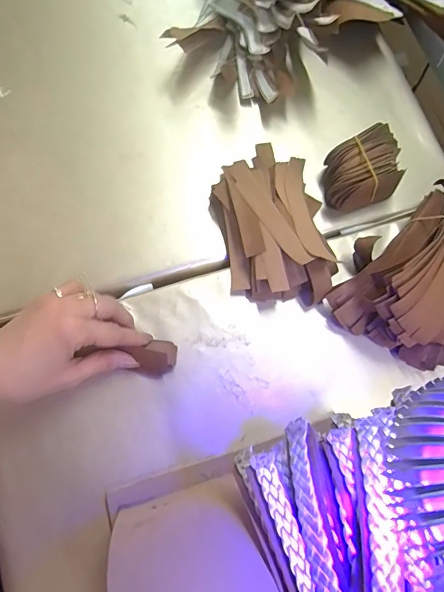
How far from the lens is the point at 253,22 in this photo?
1.499ft

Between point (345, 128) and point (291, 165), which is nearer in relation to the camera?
point (291, 165)

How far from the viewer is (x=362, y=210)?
44.4 cm

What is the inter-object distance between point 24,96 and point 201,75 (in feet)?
0.646

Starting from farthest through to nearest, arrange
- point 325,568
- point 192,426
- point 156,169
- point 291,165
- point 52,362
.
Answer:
point 156,169 → point 291,165 → point 192,426 → point 52,362 → point 325,568

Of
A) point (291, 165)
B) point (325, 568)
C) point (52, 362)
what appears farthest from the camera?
point (291, 165)

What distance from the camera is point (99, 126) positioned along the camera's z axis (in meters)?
0.455

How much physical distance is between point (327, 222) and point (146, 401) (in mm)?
259

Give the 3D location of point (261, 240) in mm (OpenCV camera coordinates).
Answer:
(36, -51, 382)

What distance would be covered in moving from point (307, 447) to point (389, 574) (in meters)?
0.074

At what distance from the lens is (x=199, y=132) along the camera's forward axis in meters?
0.456

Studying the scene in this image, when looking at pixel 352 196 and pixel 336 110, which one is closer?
pixel 352 196

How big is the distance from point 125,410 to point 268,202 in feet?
0.760

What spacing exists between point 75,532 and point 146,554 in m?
0.115

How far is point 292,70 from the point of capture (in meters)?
0.480

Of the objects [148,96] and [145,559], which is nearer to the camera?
[145,559]

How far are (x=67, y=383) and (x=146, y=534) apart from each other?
0.413 feet

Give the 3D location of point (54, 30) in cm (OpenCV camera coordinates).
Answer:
(-19.4, -30.7, 48.0)

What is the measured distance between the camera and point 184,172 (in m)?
0.444

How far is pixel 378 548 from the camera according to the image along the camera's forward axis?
8.18 inches

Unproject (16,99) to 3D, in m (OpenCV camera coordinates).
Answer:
(-0.225, -0.216, 0.455)

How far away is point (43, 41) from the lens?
47.7cm

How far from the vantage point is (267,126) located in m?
0.463
